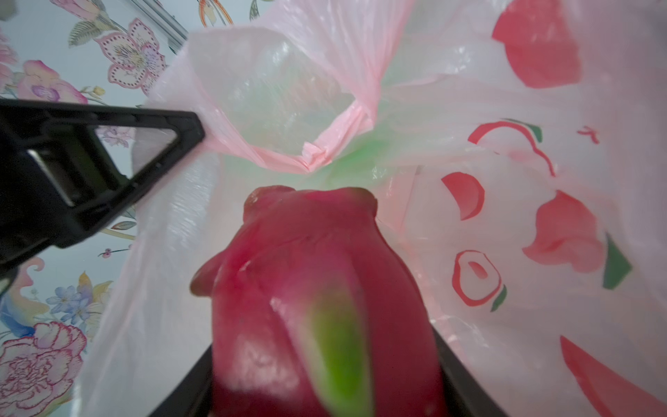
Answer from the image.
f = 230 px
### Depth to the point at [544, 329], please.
0.166 m from the camera.

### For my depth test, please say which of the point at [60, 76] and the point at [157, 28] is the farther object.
It would be the point at [157, 28].

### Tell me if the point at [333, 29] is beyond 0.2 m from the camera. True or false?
False.

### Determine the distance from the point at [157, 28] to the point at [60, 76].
About 0.244 m, straight-line.

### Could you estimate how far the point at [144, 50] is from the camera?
Close to 0.583 m.

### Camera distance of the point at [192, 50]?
It's about 0.130 m away.

